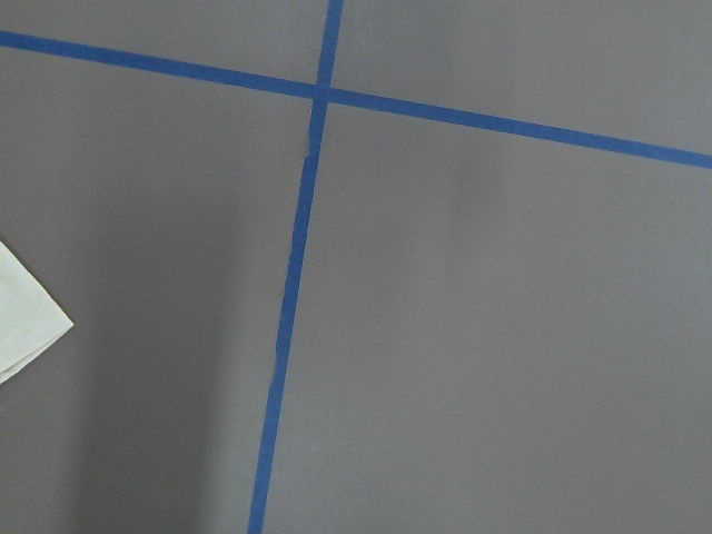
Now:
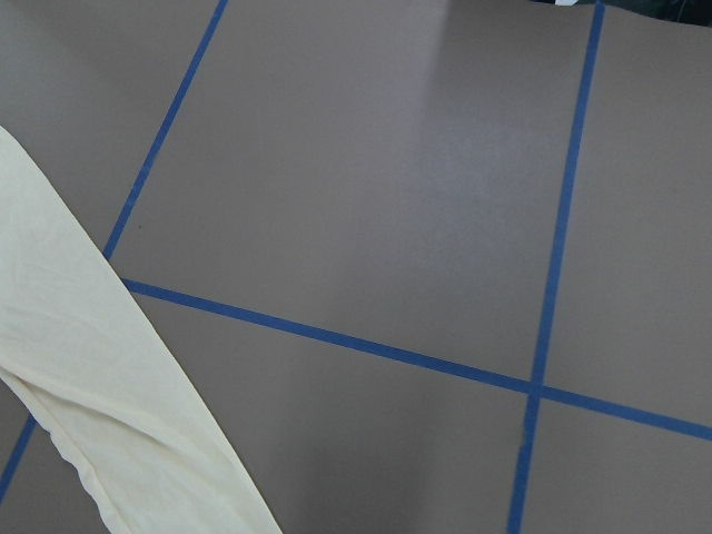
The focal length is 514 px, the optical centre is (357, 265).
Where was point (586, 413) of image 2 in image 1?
[378, 115]
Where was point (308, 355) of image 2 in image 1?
[39, 73]
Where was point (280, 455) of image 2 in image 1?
[22, 196]
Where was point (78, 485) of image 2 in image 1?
out of view
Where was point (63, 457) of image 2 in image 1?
out of view
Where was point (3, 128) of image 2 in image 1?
out of view
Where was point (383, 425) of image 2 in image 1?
[144, 149]
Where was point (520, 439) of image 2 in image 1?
[305, 150]
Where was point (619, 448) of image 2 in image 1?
[412, 150]
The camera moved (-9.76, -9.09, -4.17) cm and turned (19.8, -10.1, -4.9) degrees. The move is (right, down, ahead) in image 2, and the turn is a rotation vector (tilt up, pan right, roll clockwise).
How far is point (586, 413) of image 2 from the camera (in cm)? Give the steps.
In image 1: (378, 115)
Lens distortion: small
Without the rotation = (378, 115) rotated by (-19.8, 10.1, 4.9) degrees = (474, 302)
Shift in x = 474 - 586 = -112 px
Pixels from centre = 474 - 357 = 117 px
Depth = (focal length * move right - pixels from centre * move ahead) / shift = (514 * (-9.76) - 117 * (-4.17)) / (-112) = (-5016.64 - (-487.89)) / (-112) = -4528.75 / (-112) = 40.4 cm
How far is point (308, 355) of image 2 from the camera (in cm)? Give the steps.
In image 1: (39, 73)
Lens distortion: small
Without the rotation = (39, 73) rotated by (-19.8, 10.1, 4.9) degrees = (177, 248)
Shift in x = 177 - 308 = -131 px
Pixels from centre = 177 - 357 = -180 px
Depth = (focal length * move right - pixels from centre * move ahead) / shift = (514 * (-9.76) - (-180) * (-4.17)) / (-131) = (-5016.64 - 750.6) / (-131) = -5767.24 / (-131) = 44.0 cm
